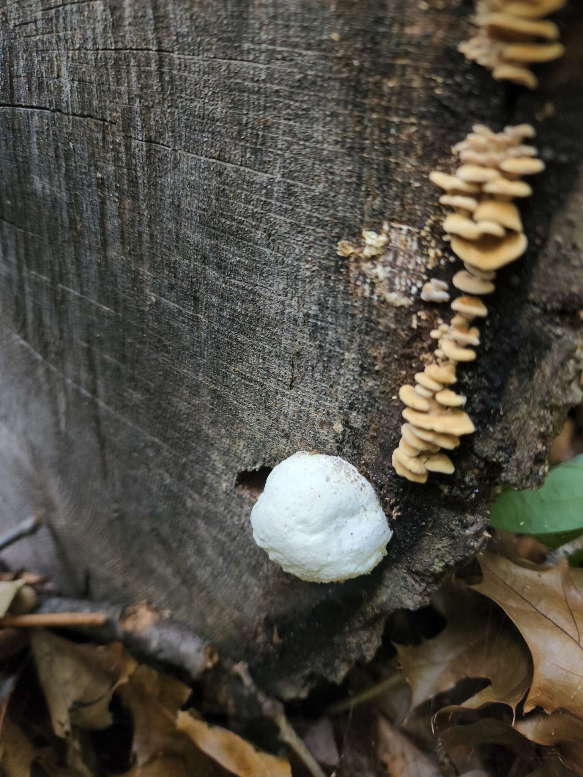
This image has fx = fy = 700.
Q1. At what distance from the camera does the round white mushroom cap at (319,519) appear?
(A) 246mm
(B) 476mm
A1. A

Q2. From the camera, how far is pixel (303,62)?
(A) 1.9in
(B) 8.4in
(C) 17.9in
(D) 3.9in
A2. B

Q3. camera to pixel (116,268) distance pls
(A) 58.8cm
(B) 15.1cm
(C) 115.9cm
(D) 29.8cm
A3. D

